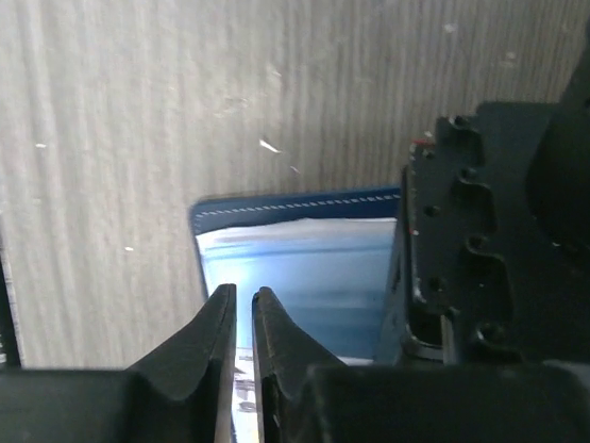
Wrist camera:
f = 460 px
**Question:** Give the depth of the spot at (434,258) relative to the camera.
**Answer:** Roughly 3.8 inches

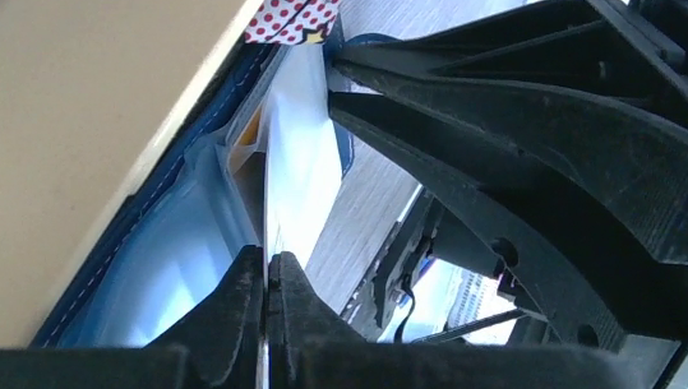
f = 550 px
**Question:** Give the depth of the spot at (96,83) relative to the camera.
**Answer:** Roughly 2.4 inches

